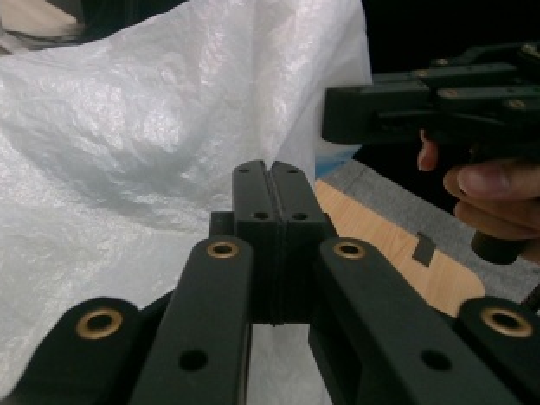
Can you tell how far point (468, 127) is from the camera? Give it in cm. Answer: 15.5 cm
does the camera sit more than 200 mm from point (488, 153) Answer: no
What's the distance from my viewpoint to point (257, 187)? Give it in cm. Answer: 10.5 cm
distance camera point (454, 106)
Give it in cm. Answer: 15.3 cm
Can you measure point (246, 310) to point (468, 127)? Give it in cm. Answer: 13.4 cm
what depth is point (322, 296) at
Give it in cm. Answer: 8.0 cm
